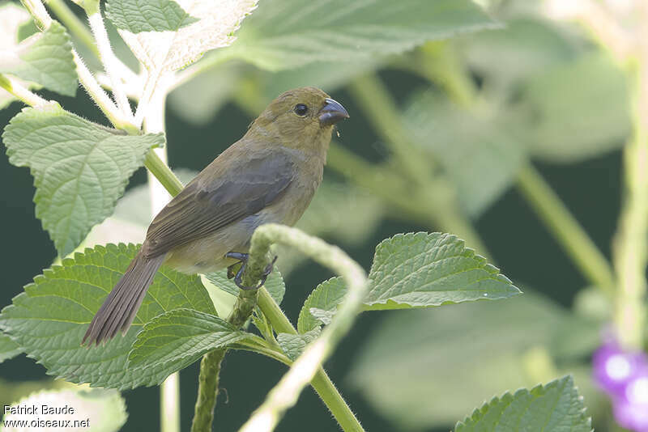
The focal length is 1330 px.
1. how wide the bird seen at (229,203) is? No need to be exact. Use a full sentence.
The width of the bird seen at (229,203) is 0.04 m.
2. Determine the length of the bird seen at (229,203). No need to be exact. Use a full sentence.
The true length of the bird seen at (229,203), not its pixel size, is 0.12 m.
